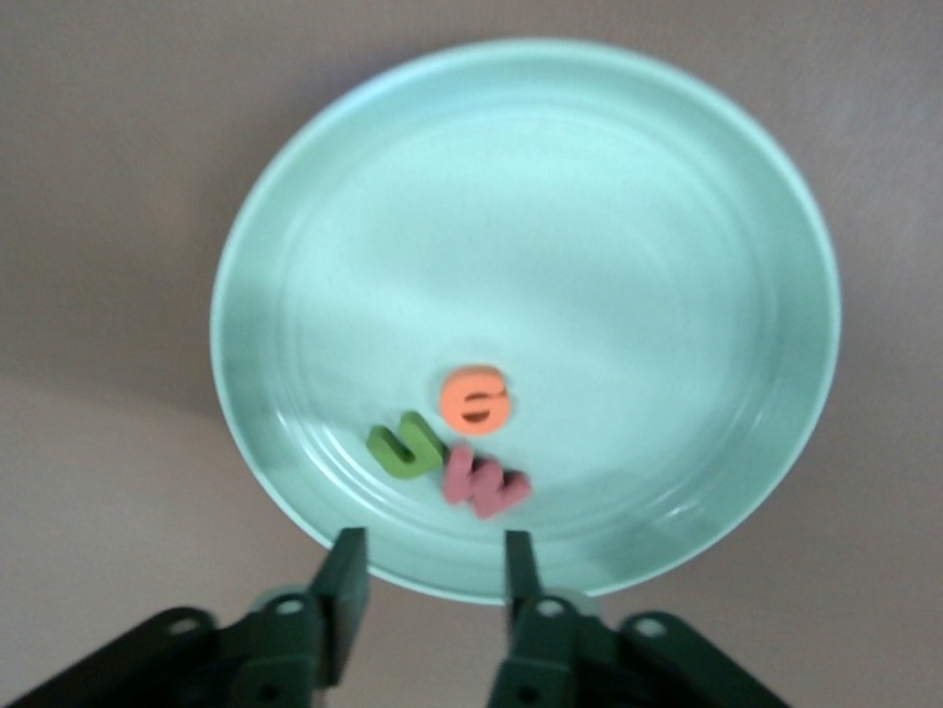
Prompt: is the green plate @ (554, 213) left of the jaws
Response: No.

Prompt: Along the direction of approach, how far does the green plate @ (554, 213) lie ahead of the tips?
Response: 2.8 centimetres.

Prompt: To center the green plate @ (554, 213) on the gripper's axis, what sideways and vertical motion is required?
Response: 3.6 centimetres to the right and 10.2 centimetres up.

